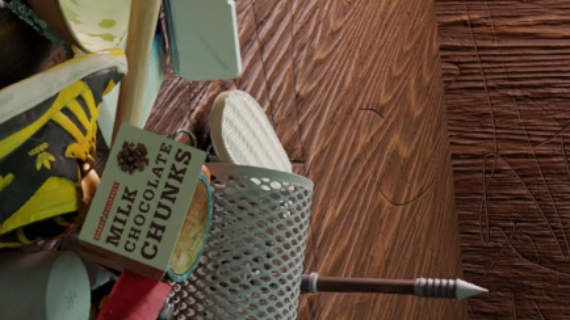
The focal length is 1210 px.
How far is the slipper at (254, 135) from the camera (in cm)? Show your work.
Edge pixels: (230, 89), (270, 170)
Real size across the view ≈ 11.5 cm
Apparent size = √((270 - 230)² + (170 - 89)²) = 90 px
Depth = focal length × real size / apparent size = 1210 × 11.5 / 90 = 154.6 cm
